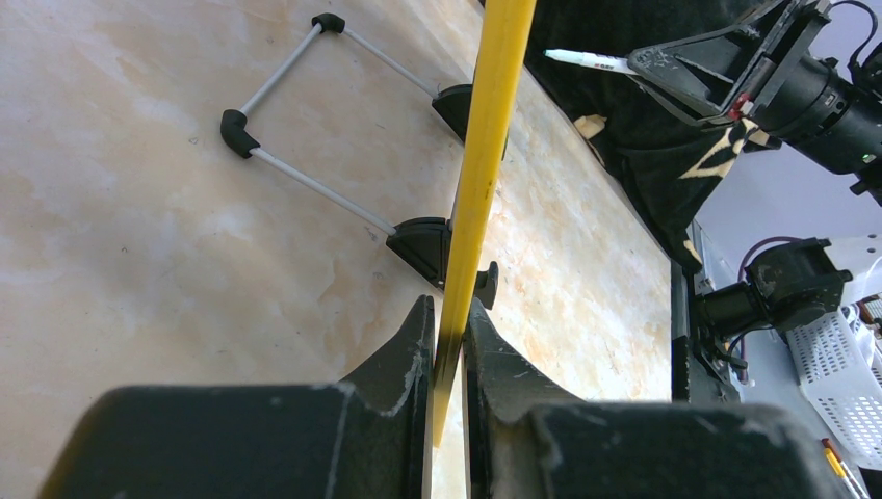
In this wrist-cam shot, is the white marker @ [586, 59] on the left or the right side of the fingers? That's right.
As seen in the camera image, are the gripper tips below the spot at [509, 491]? No.
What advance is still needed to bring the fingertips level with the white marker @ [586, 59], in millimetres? Estimated 266 mm.
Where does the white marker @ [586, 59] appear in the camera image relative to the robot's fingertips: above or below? In the camera image, the white marker @ [586, 59] is above the robot's fingertips.
